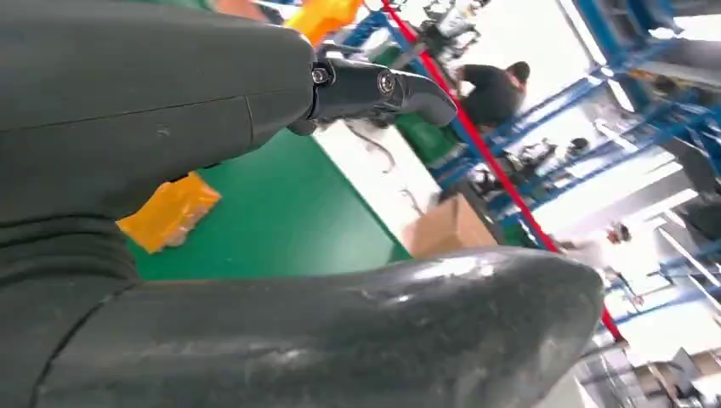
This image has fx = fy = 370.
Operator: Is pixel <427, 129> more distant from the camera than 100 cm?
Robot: Yes
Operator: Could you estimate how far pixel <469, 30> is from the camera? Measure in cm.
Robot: Approximately 341.4 cm
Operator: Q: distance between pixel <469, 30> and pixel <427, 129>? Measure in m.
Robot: Approximately 1.819 m
